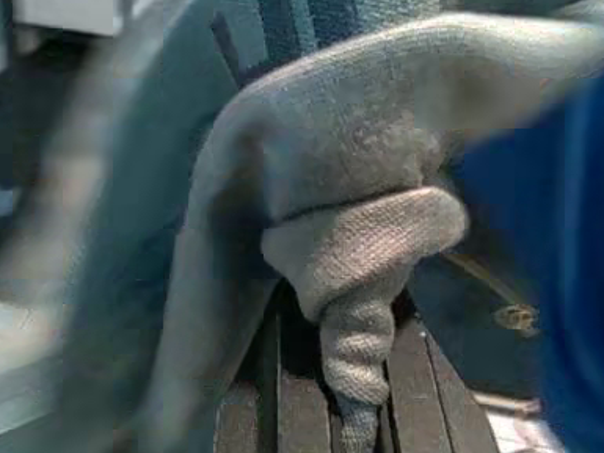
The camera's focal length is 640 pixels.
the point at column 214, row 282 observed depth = 9.2 centimetres
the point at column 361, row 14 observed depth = 7.2 centimetres
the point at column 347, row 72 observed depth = 6.9 centimetres
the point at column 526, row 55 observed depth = 7.3 centimetres
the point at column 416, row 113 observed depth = 7.1 centimetres
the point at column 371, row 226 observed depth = 7.3 centimetres
